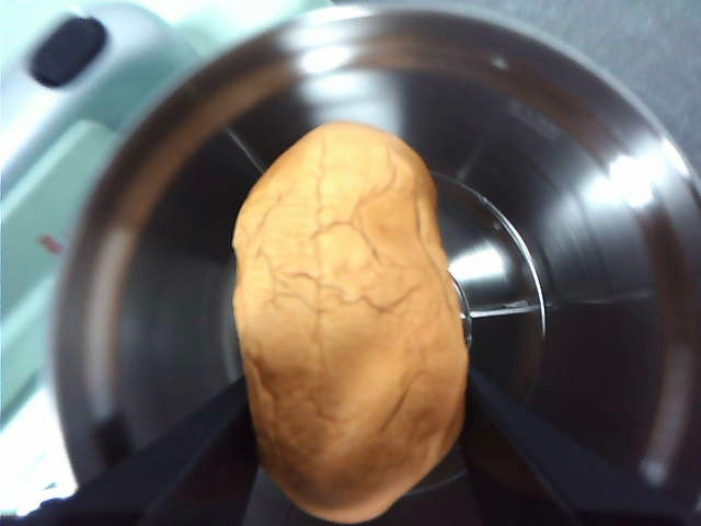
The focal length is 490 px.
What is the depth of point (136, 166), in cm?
11.9
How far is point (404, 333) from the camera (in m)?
0.10
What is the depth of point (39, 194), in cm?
16.0
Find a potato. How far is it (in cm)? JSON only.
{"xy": [345, 318], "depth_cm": 9.4}
